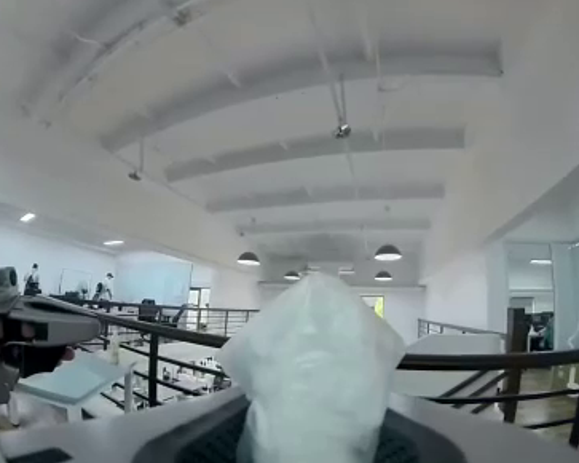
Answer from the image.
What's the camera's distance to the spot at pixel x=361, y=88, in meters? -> 2.63
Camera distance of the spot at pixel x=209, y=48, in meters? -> 2.19
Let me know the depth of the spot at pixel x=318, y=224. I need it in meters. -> 6.33
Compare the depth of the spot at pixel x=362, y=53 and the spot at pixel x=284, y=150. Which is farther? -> spot at pixel x=284, y=150
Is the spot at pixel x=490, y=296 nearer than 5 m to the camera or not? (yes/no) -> Yes.
